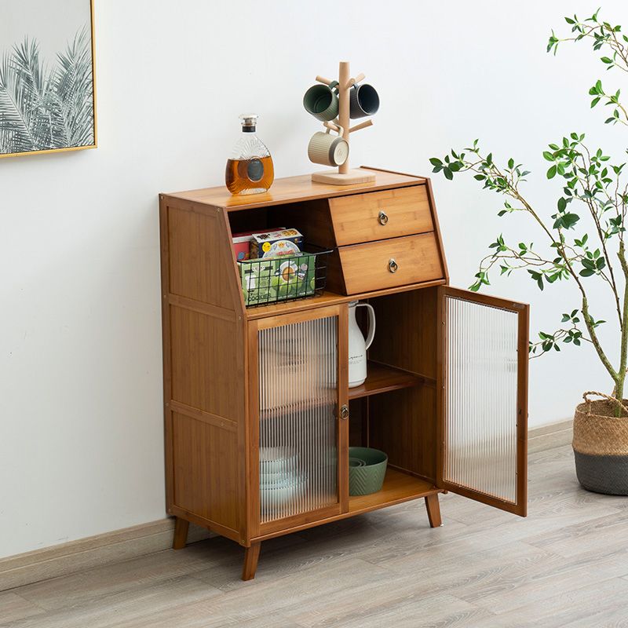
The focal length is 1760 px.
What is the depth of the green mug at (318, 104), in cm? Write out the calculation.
Opposite edges: (321, 83), (321, 121)
Real size: about 10.4 cm
Size in the image = 121 - 83 = 38 px
Distance from the camera = focal length * real size / size in the image = 1760 * 10.4 / 38 = 481.7 cm
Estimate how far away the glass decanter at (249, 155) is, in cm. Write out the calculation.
Opposite edges: (245, 115), (250, 194)
Real size: about 20.1 cm
Size in the image = sqrt((250 - 245)^2 + (194 - 115)^2) = 79 px
Distance from the camera = focal length * real size / size in the image = 1760 * 20.1 / 79 = 447.8 cm
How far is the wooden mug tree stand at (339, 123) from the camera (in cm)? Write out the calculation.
Opposite edges: (343, 61), (343, 185)
Real size: about 33.6 cm
Size in the image = 185 - 61 = 124 px
Distance from the camera = focal length * real size / size in the image = 1760 * 33.6 / 124 = 476.9 cm
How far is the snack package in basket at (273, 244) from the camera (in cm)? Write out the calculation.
Opposite edges: (250, 248), (303, 239)
Real size: about 13.5 cm
Size in the image = sqrt((303 - 250)^2 + (248 - 239)^2) = 54 px
Distance from the camera = focal length * real size / size in the image = 1760 * 13.5 / 54 = 440.0 cm
